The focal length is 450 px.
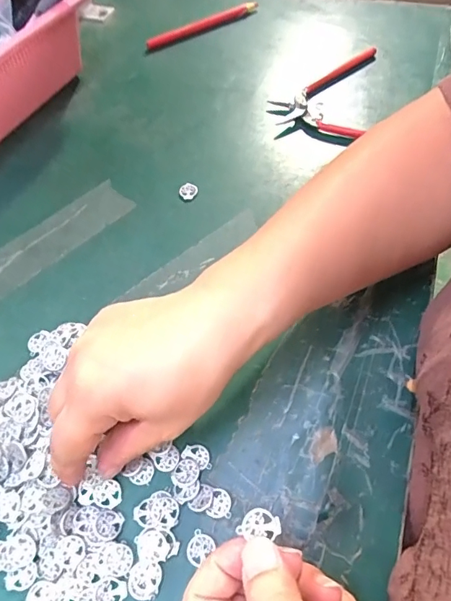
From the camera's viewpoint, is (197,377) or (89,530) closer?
(197,377)

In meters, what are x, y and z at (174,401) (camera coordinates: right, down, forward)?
(-0.024, 0.047, 0.211)

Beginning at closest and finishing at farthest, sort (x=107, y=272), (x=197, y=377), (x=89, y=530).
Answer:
(x=197, y=377) → (x=89, y=530) → (x=107, y=272)

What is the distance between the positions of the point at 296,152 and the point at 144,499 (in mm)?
293

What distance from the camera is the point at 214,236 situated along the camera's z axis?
1.135 ft

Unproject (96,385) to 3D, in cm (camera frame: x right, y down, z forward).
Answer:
(-5.6, 3.7, 19.8)

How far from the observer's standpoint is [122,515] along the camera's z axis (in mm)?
246

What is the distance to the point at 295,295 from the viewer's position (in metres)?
0.23

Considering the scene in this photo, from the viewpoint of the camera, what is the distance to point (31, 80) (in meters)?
0.40

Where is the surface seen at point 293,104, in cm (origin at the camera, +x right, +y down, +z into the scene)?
(6.3, -18.3, 42.0)

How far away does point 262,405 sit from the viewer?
0.28 meters

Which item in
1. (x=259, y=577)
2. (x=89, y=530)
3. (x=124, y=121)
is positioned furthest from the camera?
(x=124, y=121)

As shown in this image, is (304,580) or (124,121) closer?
(304,580)

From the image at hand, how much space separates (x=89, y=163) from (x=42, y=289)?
13.5cm

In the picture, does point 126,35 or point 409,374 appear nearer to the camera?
point 409,374

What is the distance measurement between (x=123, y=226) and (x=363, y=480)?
0.813ft

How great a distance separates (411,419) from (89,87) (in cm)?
42.5

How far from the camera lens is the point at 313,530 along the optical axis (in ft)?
0.78

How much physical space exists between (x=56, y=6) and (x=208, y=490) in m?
0.40

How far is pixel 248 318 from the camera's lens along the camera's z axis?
0.22m

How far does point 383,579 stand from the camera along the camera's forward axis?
224 mm

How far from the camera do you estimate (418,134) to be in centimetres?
24.7

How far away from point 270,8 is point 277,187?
295 mm
